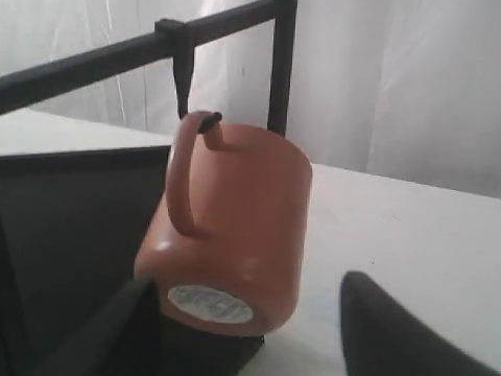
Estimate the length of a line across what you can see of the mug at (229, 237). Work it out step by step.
Real span ≈ 12.0 cm
Edges: (200, 329), (265, 130)
Apparent span = √((265 - 200)² + (329 - 130)²) = 209 px
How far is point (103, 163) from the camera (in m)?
0.418
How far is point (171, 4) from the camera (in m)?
0.829
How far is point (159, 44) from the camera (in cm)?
23.7
